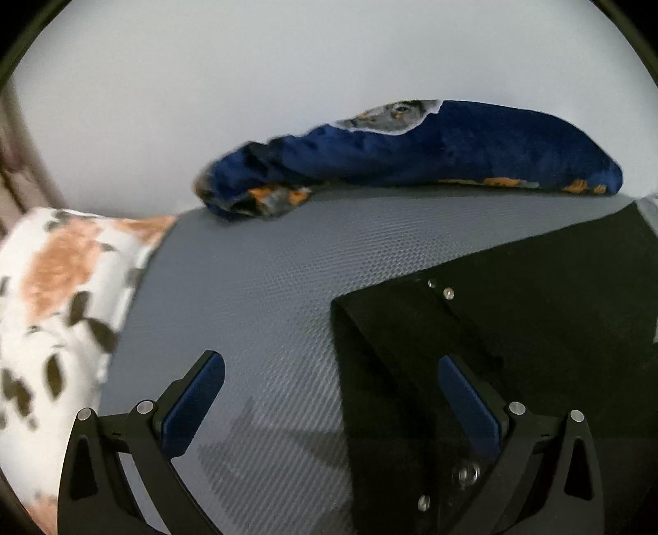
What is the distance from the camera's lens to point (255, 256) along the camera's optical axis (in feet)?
0.924

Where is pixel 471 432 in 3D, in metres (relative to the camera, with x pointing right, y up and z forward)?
(0.054, -0.059, 0.072)

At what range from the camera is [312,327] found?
0.215 m

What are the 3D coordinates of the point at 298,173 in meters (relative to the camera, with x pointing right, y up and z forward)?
(-0.036, 0.121, 0.274)

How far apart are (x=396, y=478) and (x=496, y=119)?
38.6cm

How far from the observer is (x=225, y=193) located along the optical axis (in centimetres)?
28.6

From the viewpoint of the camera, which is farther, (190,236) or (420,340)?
(190,236)

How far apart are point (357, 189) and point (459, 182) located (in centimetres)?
13.7

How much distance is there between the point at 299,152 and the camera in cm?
27.1

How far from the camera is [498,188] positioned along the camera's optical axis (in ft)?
0.935

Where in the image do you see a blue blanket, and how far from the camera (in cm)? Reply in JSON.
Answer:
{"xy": [411, 161], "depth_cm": 25.6}

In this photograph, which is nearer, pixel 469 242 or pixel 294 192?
pixel 469 242

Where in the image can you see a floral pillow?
(54, 313)

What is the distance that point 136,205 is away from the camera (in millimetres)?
390

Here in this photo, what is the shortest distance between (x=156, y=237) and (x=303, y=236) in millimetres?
264

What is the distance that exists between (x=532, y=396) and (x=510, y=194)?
27.6cm

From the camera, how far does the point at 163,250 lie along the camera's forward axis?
330 mm

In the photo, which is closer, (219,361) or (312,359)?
(219,361)

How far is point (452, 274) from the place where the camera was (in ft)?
0.645
